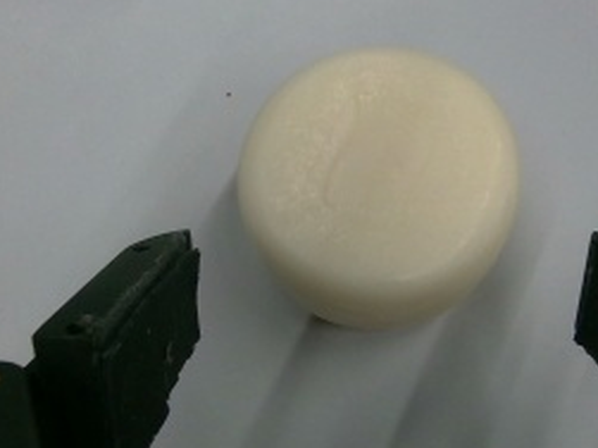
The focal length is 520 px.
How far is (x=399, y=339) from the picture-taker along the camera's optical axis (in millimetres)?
132

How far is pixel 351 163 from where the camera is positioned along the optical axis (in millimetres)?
112

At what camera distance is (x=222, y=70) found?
0.169m

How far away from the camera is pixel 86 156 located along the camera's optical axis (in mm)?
163

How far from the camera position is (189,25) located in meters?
0.177

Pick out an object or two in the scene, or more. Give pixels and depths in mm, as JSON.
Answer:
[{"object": "soap bar", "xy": [380, 182], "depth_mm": 110}]

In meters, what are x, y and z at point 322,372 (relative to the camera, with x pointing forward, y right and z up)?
(0.132, 0.006, -0.038)

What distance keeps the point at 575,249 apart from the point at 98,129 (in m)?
0.146

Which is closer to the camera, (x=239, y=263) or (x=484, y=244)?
(x=484, y=244)

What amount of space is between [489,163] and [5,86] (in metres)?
0.156

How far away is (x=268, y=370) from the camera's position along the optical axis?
0.440ft

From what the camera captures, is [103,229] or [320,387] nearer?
[320,387]

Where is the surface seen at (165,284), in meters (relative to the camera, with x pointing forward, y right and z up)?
(0.082, -0.020, -0.009)

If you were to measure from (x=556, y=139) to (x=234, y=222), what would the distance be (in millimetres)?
97

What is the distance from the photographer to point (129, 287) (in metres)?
0.076

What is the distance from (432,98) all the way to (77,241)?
0.350 ft

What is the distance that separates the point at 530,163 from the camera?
145 mm
